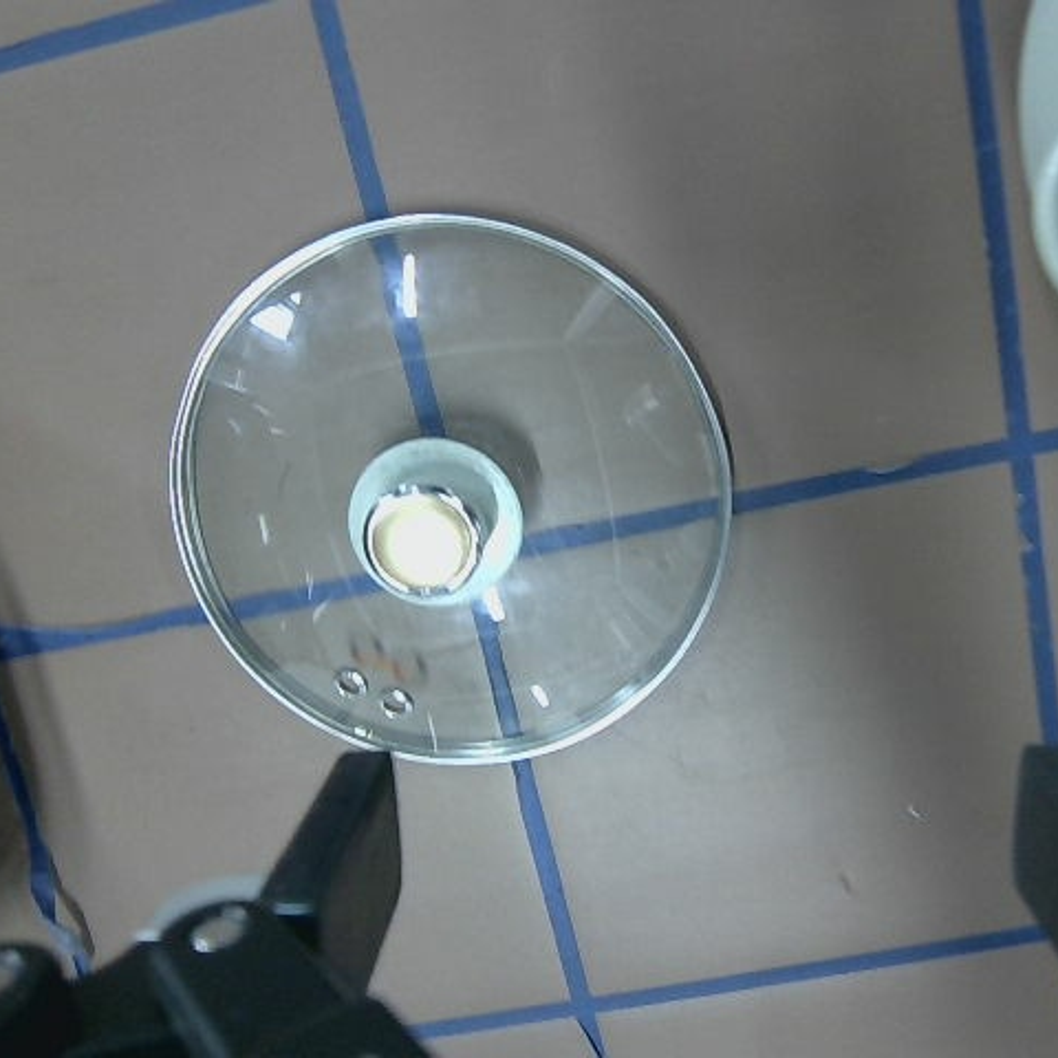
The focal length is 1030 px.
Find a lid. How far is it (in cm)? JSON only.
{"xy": [452, 461], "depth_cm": 39.6}
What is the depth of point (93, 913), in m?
0.497
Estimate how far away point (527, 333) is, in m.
0.422
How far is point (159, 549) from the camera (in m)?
0.450
